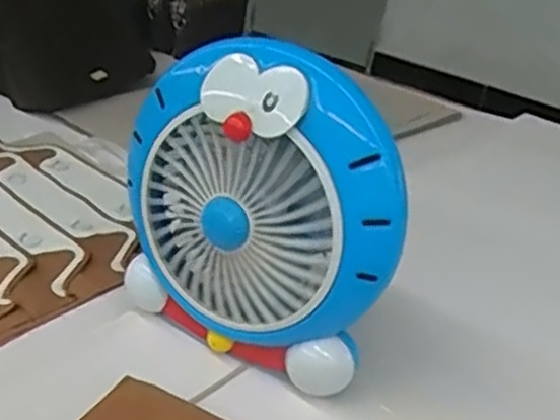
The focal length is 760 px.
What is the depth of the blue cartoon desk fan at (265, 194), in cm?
61.3
